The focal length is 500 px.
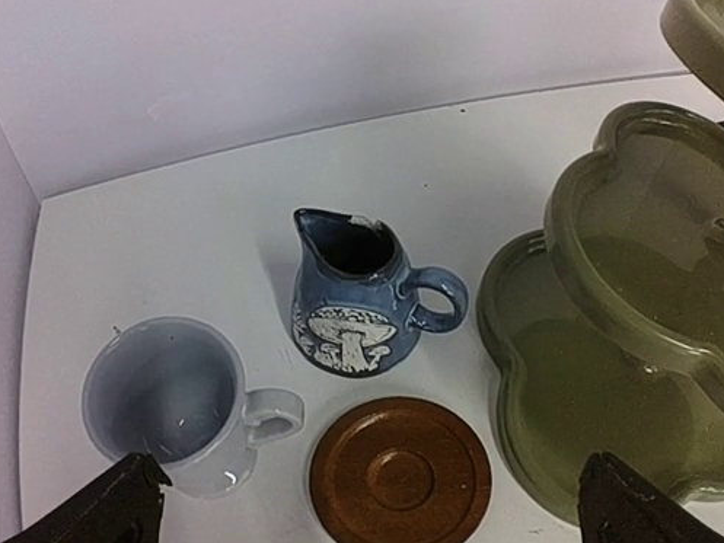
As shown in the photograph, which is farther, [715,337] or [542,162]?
[542,162]

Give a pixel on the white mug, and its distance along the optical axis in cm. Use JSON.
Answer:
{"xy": [171, 402], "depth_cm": 28.0}

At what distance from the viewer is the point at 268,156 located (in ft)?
1.62

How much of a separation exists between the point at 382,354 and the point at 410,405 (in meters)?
0.04

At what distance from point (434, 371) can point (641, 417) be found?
0.507 ft

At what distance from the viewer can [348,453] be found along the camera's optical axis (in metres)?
0.29

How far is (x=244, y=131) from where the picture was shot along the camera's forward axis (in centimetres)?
51.3

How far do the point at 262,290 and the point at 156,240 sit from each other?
0.12 m

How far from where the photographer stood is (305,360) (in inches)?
13.71

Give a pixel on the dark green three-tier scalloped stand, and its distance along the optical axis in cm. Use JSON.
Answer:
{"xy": [650, 331], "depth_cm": 18.7}

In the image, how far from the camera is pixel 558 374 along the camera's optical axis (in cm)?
33.0

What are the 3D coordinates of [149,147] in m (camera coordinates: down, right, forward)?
(-0.128, -0.227, 0.484)

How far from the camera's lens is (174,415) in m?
0.28

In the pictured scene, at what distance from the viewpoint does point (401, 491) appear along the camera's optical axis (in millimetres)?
282

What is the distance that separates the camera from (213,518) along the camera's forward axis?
0.901 ft

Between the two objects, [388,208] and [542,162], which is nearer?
[388,208]

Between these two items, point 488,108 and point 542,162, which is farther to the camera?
point 488,108

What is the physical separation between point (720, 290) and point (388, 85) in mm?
414

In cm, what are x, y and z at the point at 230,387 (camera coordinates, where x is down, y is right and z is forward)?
(6.2, -6.9, 25.1)
